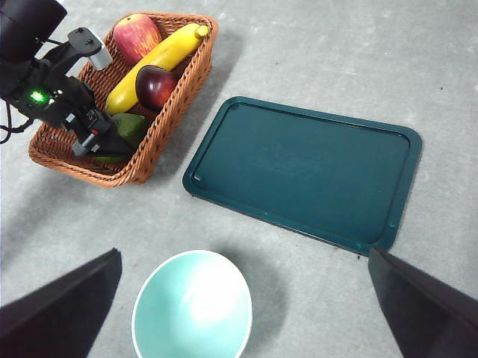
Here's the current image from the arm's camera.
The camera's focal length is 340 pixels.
[INFO] the basket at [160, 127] approach depth from the fingertips: 13 inches
[INFO] remaining stroke from the gripper tips to the avocado: 13 inches
[INFO] the dark tray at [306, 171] approach depth from the fingertips: 11 inches
[INFO] lateral gap from the jaws to the dark tray: 3 inches right
